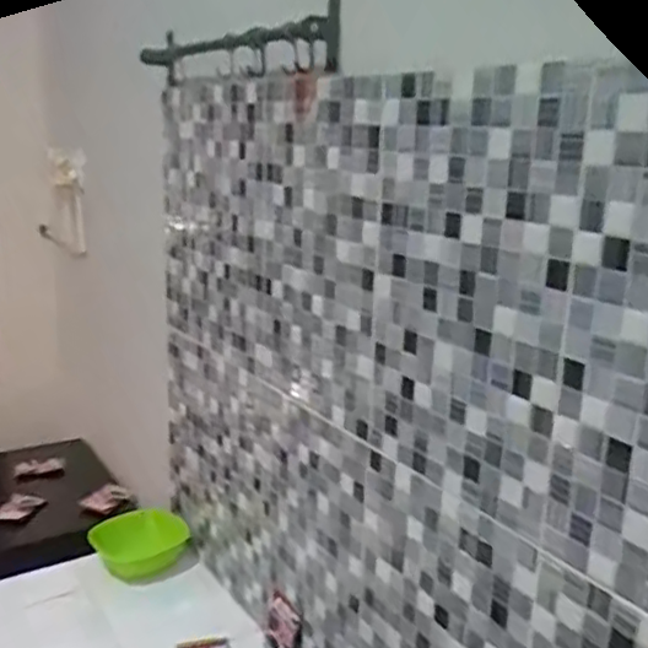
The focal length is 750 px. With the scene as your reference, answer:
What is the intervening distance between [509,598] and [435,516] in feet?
0.358

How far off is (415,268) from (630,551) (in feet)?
1.011

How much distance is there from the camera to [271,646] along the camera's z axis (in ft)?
3.474

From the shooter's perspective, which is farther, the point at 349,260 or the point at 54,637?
the point at 54,637

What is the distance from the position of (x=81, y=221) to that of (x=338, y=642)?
1.245m

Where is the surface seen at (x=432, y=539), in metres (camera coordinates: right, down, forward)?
(0.109, 0.216, 0.750)

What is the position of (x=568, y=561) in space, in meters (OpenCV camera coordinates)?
(0.200, 0.194, 0.609)

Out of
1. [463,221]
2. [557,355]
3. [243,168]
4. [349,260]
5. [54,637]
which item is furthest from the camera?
[54,637]

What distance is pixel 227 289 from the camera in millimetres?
1057

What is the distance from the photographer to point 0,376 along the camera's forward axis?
2.292 m

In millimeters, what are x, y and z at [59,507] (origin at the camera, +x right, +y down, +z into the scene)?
(-521, 362, 1473)

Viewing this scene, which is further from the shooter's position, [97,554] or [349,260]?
[97,554]

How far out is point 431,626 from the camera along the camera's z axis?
2.553 feet

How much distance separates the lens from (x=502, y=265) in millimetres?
625

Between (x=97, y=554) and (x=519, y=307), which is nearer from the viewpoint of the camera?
(x=519, y=307)

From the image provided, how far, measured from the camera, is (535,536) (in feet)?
2.088

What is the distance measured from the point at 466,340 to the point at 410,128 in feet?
0.663

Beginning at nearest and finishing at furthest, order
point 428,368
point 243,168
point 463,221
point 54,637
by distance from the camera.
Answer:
point 463,221 < point 428,368 < point 243,168 < point 54,637

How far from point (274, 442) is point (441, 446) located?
33.9cm

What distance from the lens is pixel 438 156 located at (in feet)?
2.191

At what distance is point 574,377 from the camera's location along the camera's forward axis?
22.76 inches

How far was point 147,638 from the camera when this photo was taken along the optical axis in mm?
1133

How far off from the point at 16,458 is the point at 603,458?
4.685 ft
